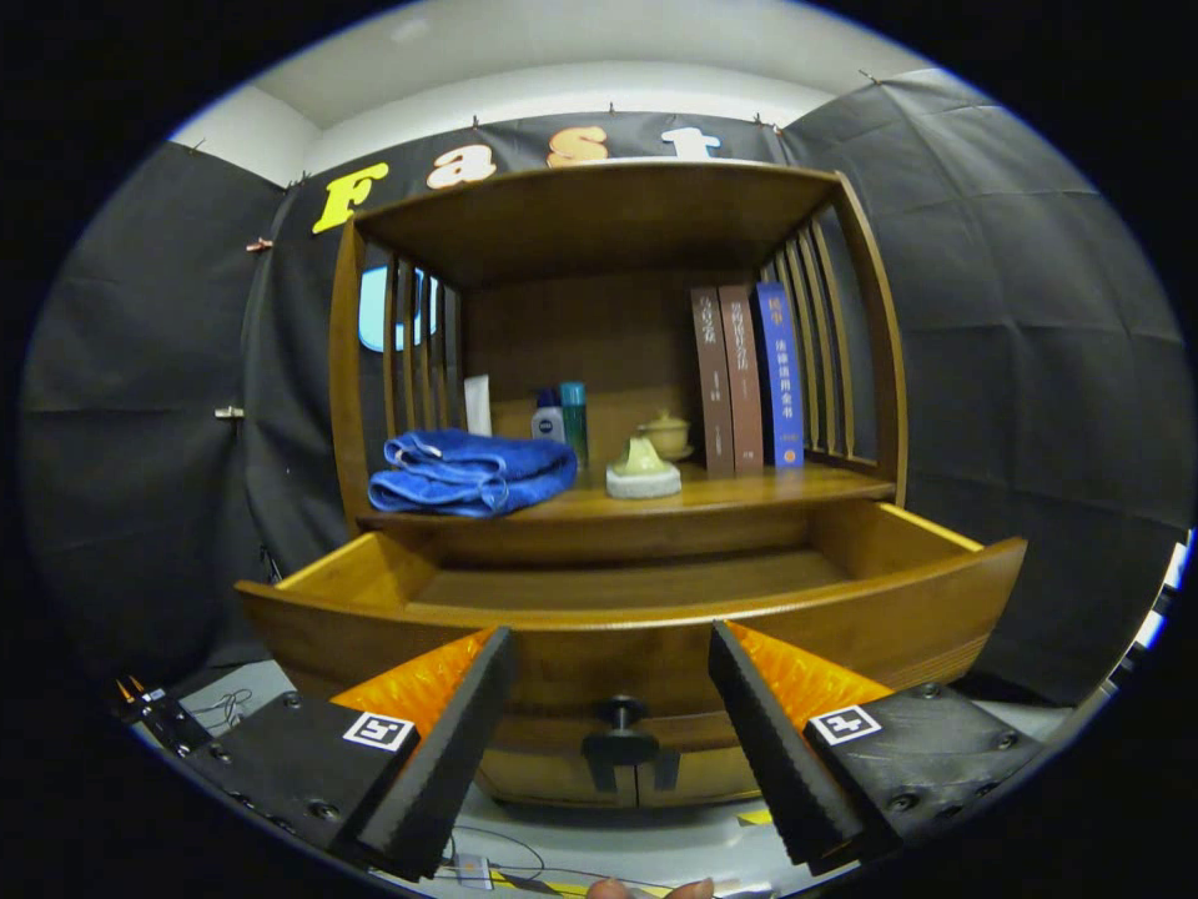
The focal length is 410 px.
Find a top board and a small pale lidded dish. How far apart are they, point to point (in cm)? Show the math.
Top board: pixel (603, 206), depth ~ 38.3 cm
Small pale lidded dish: pixel (643, 471), depth ~ 39.1 cm
Offset across the image ~ 35.2 cm
Depth offset = 39.1 - 38.3 = 0.8 cm
Total distance = sqrt(offset across the image**2 + depth offset**2) = sqrt(35.2**2 + 0.8**2) = 35.2 cm
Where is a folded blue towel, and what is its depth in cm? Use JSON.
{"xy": [472, 471], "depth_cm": 37.4}
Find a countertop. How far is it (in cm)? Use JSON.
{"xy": [754, 491], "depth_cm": 37.0}
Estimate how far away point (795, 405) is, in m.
0.470
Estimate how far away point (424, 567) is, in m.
0.434
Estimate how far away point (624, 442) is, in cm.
67.7
